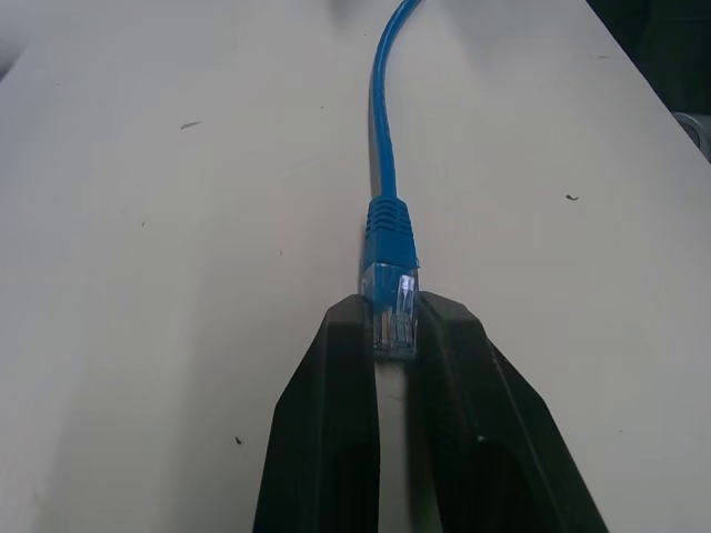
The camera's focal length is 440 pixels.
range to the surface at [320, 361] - 7.0cm
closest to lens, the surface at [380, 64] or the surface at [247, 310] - the surface at [247, 310]
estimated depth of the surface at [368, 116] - 13.8cm
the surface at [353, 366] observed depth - 6.9cm
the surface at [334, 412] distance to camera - 6.2cm
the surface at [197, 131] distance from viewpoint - 13.7cm
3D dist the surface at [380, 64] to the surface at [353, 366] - 12.0cm
